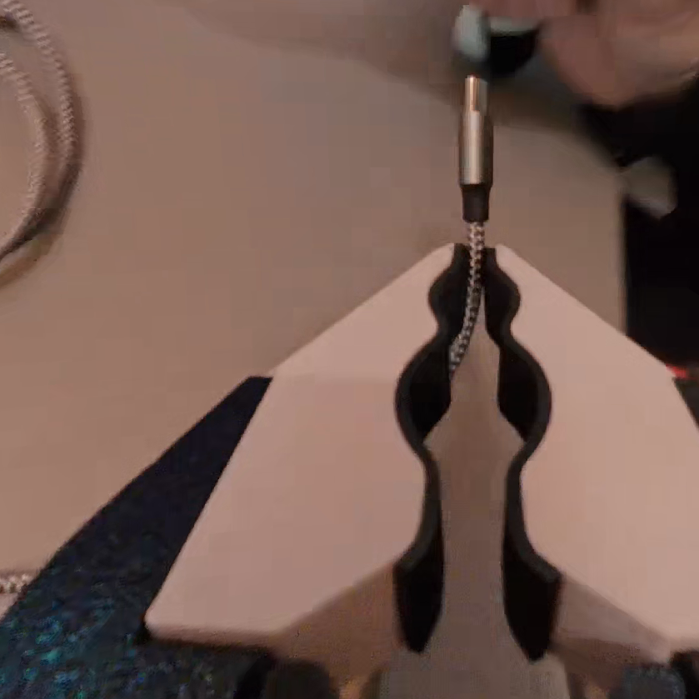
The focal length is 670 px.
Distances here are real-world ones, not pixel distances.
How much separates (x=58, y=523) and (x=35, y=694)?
11.1 cm

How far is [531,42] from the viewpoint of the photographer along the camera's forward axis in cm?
25.1

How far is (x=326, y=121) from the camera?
0.755 feet

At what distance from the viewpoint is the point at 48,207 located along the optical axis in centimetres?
19.1

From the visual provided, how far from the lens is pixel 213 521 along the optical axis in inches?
3.16

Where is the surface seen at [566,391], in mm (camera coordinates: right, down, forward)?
(31, 6, 90)

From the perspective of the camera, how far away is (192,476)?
0.284 ft

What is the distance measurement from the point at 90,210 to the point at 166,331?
0.039 m

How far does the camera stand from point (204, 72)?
22.1 centimetres

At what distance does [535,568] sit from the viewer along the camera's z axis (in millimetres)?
69

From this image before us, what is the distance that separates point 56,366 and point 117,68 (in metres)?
0.092

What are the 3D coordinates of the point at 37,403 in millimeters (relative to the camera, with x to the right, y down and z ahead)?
(-71, 12, 177)

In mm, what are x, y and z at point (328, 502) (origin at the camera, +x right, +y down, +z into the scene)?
(-1, 17, 80)

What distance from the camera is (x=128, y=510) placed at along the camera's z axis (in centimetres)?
8.3

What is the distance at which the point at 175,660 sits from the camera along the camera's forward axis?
0.221 ft
